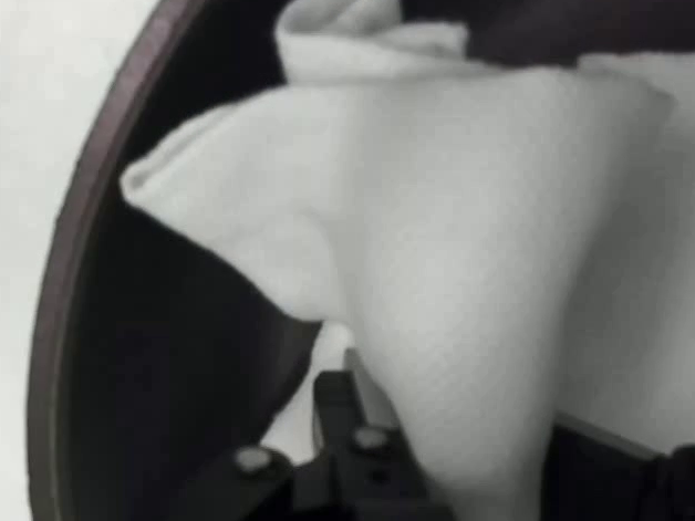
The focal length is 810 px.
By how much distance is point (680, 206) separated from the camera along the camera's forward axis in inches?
6.10

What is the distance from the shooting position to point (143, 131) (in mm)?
149

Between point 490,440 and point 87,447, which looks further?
point 87,447

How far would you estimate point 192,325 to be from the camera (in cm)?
18.3

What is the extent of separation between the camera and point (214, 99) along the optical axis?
6.30 inches

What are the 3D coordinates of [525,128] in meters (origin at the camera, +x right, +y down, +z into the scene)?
(0.026, -0.020, 0.128)

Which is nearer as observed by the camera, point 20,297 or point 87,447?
point 87,447

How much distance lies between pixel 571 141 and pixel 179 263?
86 mm

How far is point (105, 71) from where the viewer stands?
0.198m

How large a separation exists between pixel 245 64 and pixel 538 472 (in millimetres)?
93

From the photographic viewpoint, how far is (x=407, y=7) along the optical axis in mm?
171

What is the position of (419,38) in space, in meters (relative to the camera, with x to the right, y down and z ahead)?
(0.013, -0.040, 0.151)

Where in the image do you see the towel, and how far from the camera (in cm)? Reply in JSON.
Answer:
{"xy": [468, 212], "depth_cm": 12.9}

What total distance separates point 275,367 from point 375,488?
0.090 metres

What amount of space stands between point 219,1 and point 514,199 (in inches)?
2.52

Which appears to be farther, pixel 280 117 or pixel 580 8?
pixel 580 8

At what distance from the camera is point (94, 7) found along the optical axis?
19.4 centimetres

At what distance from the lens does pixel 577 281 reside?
0.137 metres
